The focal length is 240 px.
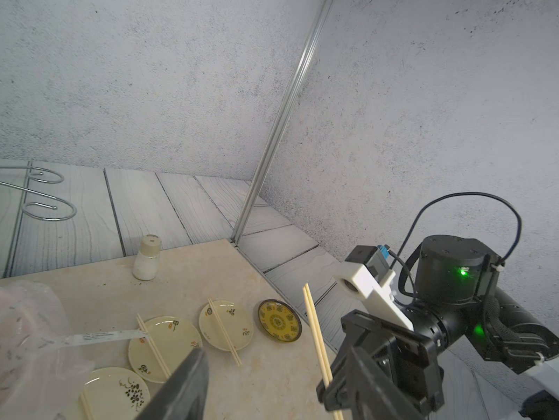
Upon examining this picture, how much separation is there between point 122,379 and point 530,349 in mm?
601

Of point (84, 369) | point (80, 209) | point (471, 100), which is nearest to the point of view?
point (84, 369)

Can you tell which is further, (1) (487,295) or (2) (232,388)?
(2) (232,388)

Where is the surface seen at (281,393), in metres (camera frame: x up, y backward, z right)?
(-0.408, -0.539, 0.004)

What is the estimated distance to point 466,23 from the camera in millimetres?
581

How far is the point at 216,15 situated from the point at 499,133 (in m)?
0.680

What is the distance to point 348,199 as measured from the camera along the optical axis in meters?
0.760

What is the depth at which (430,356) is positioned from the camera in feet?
0.683

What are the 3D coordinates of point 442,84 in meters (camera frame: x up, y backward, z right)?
(0.287, -0.611, 0.398)

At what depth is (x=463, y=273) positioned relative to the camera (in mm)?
244

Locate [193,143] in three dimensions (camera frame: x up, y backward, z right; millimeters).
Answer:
(176, -677, -249)

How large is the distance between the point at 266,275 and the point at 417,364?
73.5 cm

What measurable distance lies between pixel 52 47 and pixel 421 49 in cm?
78.3

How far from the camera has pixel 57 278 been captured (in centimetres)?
51.6

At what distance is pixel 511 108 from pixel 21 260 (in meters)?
1.114

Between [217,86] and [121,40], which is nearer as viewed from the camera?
[121,40]

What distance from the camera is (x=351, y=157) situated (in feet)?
2.453

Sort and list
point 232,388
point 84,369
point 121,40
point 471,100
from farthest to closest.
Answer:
point 471,100 > point 232,388 > point 121,40 > point 84,369

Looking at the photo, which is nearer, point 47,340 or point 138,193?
point 47,340

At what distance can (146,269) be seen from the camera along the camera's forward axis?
0.607 m

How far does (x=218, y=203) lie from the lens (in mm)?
871

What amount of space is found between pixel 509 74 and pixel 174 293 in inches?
36.75

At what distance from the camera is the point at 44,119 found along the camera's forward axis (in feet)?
1.386
